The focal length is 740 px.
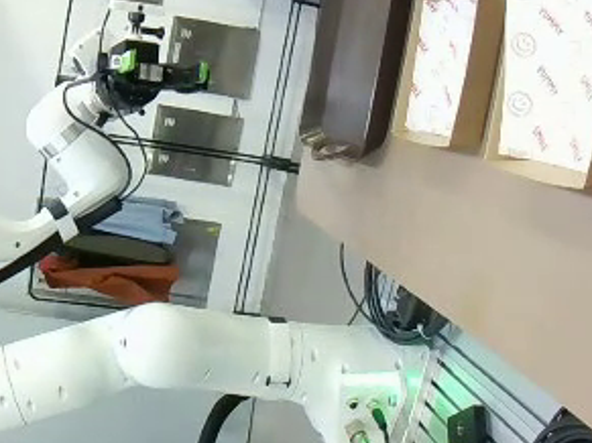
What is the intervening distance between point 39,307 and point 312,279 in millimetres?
1706

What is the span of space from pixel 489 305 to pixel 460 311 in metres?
0.047

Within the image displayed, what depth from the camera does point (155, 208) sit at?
4158 mm

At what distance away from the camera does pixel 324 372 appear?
3.147 feet

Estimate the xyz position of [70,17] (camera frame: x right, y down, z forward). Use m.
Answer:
(-1.282, -1.214, 4.055)

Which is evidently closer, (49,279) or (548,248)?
(548,248)

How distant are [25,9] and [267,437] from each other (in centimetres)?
285.9

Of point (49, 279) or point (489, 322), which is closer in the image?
point (489, 322)

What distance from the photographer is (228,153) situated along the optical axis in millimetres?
4268

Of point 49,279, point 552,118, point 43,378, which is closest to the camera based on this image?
point 552,118

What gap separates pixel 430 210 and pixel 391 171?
0.113 m

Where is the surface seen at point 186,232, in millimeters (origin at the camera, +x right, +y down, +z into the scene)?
(-633, 61, 4237)

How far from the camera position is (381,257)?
0.774 meters

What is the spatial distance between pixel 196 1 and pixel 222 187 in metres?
1.121

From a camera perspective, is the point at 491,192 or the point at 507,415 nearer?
the point at 491,192

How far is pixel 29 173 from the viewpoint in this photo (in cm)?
405.8

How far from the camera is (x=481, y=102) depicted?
60.0 cm

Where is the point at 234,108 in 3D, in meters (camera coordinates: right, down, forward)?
(-0.347, -0.662, 4.269)

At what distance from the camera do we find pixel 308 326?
1.005 m

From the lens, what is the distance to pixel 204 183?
424.6 centimetres

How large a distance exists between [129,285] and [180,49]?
1407 mm

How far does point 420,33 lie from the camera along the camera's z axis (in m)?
0.742

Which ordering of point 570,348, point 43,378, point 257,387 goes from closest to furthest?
point 570,348 < point 43,378 < point 257,387
